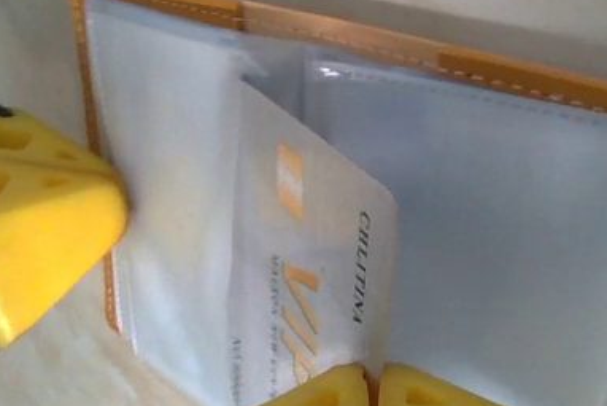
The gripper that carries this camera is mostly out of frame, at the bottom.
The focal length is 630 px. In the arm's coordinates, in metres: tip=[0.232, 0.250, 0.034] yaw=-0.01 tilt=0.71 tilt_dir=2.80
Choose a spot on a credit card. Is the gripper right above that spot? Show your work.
Credit card: at (313, 260)
Where the gripper would land: (441, 345)
Offset right in the image ≈ -0.018 m
Offset up in the image ≈ 0.016 m
Image right, in the arm's axes = (cos(yaw), sin(yaw)) = (cos(-0.01), sin(-0.01)) = (1.000, -0.010)
Image up, in the arm's axes = (-sin(yaw), cos(yaw)) = (0.010, 1.000)
Move = offset right × image right + offset up × image up = -0.018 × (1.000, -0.010) + 0.016 × (0.010, 1.000) = (-0.018, 0.016) m
Target = tip + move = (0.232, 0.250) + (-0.018, 0.016) = (0.214, 0.266) m
Distance to move = √((-0.018)² + 0.016²) = 0.024 m
Lined up (within 0.02 m)? 0.024 ≥ 0.02, so no
